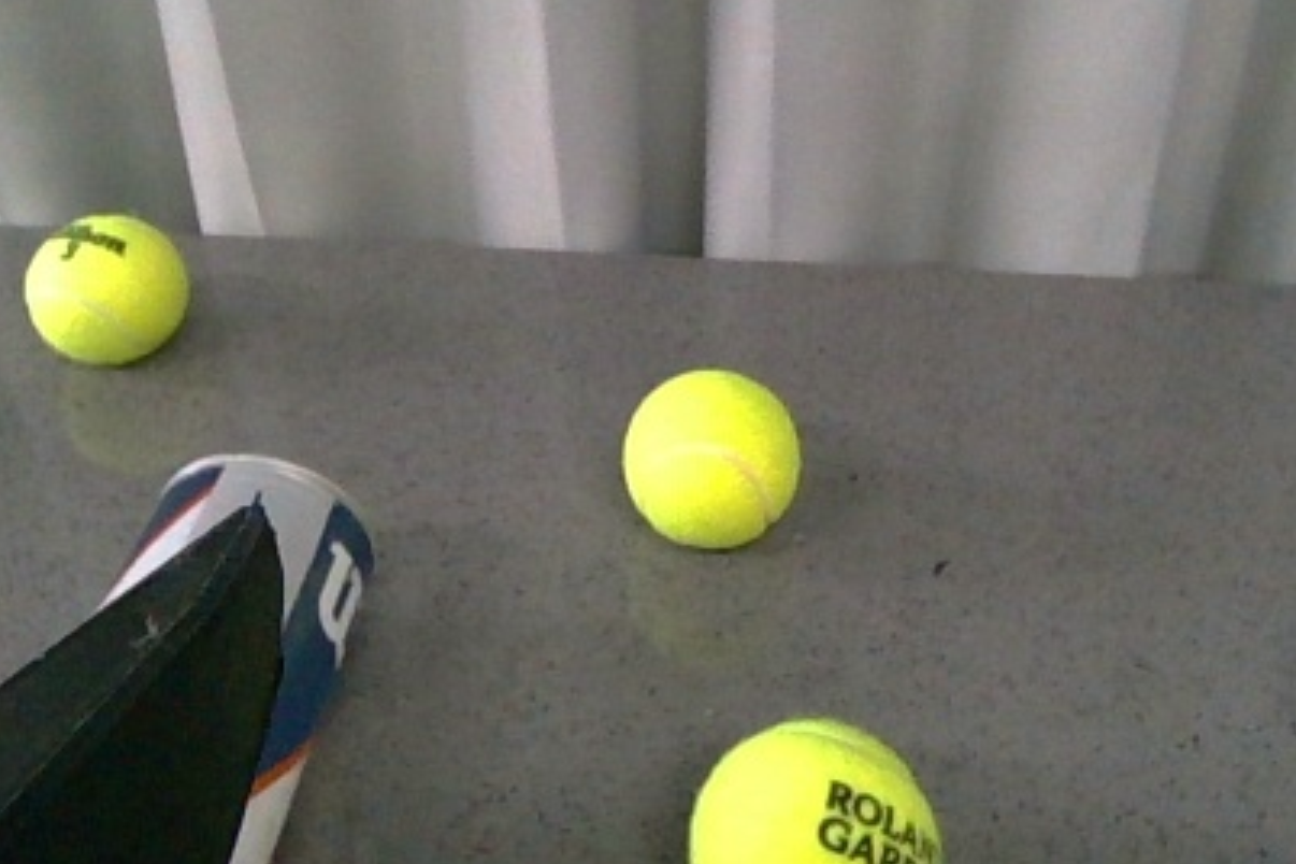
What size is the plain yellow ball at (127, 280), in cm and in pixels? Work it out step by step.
Real span ≈ 6.7 cm
Edge pixels: (38, 325), (179, 254)
Span in pixels = sqrt((179 - 38)^2 + (325 - 254)^2) = 158 px
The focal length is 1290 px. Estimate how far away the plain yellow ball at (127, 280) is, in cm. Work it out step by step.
Depth = focal length * real span / span in pixels = 1290 * 6.7 / 158 = 54.7 cm
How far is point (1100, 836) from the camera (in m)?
0.391
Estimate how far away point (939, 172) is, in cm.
69.4
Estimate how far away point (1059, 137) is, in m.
0.651
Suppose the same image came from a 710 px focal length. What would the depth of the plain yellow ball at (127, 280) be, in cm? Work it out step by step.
Depth = focal length * real span / span in pixels = 710 * 6.7 / 158 = 30.1 cm
